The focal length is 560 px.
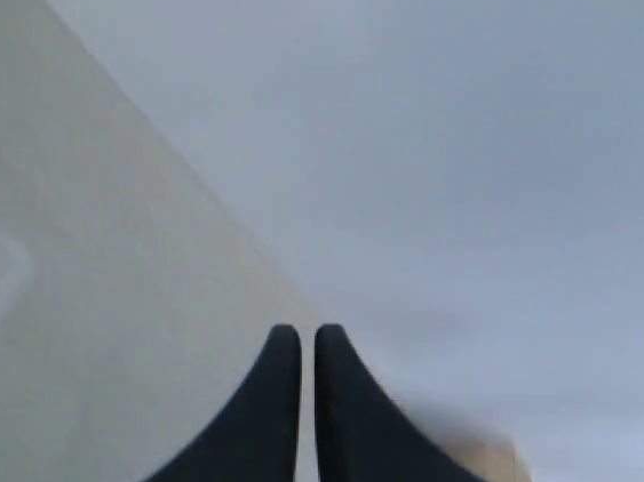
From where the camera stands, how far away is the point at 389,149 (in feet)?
1.55

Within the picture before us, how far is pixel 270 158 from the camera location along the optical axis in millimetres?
509

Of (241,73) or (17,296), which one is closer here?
(17,296)

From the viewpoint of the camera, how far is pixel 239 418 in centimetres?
8.2

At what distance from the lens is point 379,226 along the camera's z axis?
0.55m

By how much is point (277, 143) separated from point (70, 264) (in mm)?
198

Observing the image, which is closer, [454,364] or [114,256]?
[114,256]

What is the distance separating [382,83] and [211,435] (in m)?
0.38

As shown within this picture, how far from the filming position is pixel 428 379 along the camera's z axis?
0.74m

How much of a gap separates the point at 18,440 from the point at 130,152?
0.769 ft

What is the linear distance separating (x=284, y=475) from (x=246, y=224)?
1.733ft

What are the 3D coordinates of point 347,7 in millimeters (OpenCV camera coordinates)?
(17, -163, 386)

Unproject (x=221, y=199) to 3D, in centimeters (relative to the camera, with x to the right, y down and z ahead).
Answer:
(-10.2, -4.2, 56.7)

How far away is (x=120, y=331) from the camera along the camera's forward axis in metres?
0.42

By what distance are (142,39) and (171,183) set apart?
0.427ft

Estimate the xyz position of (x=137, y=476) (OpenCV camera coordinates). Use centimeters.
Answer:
(-13.1, 16.7, 41.2)

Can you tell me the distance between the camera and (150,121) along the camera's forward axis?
50.1 centimetres

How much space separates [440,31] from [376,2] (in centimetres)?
4.9

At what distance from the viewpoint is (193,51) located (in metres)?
0.43

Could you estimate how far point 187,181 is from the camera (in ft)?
1.75

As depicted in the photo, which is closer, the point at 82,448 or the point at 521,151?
the point at 82,448

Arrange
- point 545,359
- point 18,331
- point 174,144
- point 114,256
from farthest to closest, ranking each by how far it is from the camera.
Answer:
point 545,359 → point 174,144 → point 114,256 → point 18,331

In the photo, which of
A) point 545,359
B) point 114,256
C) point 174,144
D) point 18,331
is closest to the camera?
point 18,331
